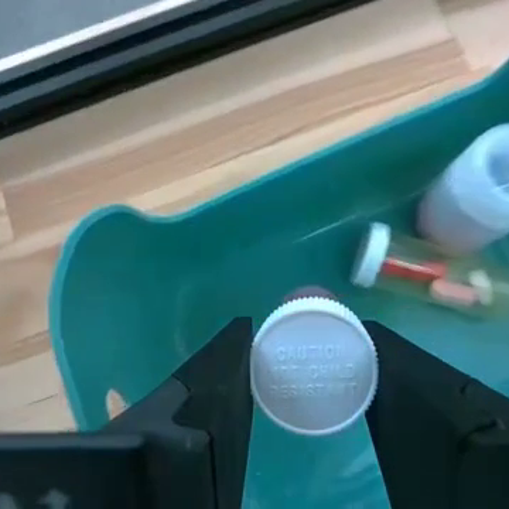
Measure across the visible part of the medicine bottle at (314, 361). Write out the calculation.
Physical size ≈ 2.7 cm
Edges: (314, 296), (314, 436)
Size in pixels = 436 - 296 = 140 px
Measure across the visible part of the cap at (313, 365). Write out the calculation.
Physical size ≈ 2.6 cm
Edges: (313, 297), (313, 434)
Size in pixels = 434 - 297 = 137 px
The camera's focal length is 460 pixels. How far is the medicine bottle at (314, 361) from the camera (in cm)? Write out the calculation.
Depth = focal length · physical size / size in pixels = 460 · 2.7 / 140 = 8.9 cm
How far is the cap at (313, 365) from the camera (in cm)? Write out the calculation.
Depth = focal length · physical size / size in pixels = 460 · 2.6 / 137 = 8.7 cm
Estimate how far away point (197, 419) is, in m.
0.062
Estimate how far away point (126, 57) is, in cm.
21.9
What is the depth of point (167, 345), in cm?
18.8
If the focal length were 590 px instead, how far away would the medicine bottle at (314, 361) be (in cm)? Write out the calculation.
Depth = focal length · physical size / size in pixels = 590 · 2.7 / 140 = 11.4 cm
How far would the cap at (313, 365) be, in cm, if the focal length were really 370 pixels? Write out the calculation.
Depth = focal length · physical size / size in pixels = 370 · 2.6 / 137 = 7.0 cm
